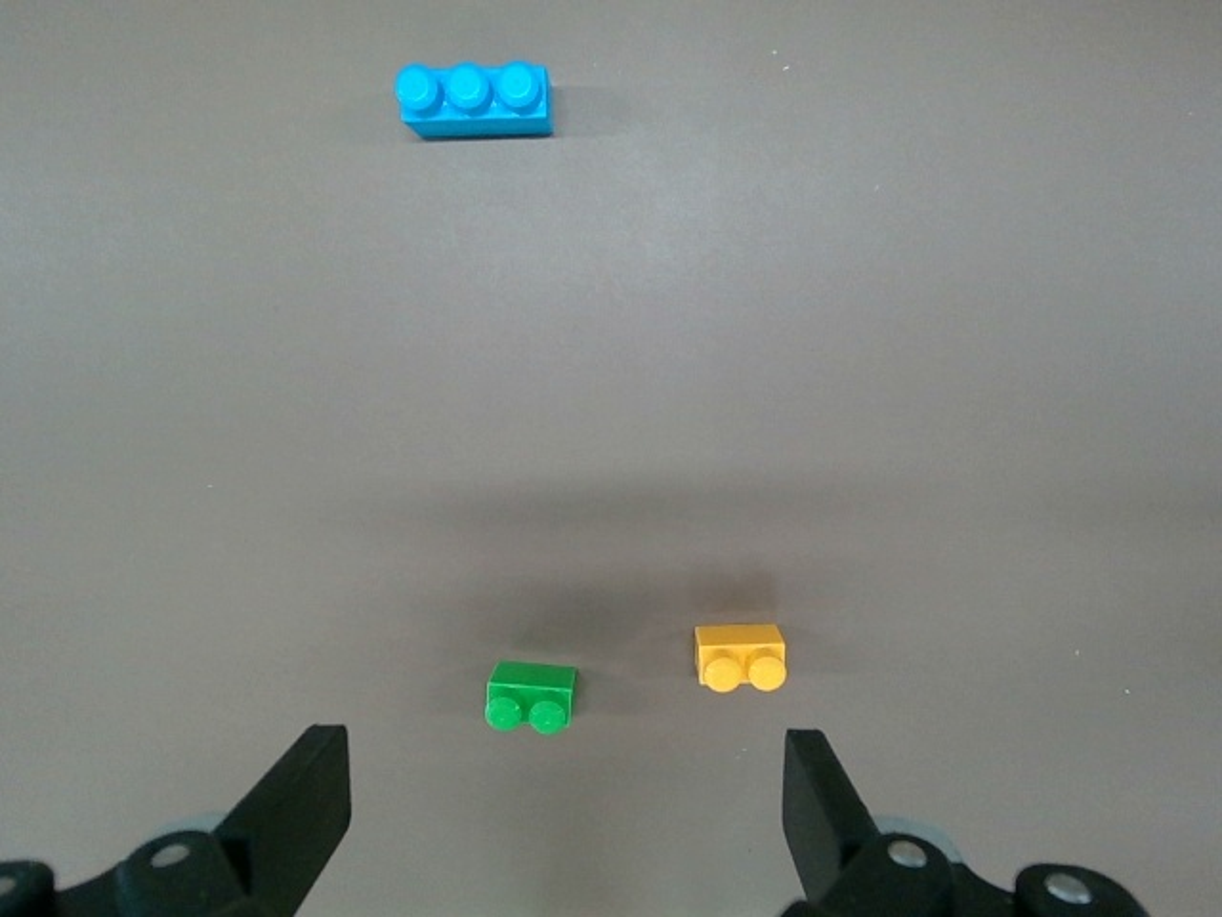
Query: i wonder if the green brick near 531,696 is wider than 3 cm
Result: Yep.
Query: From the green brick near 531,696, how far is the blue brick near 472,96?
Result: From the green brick near 531,696 to the blue brick near 472,96 it is 41 cm.
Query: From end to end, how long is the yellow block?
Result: A ruler laid along the yellow block would read about 6 cm.
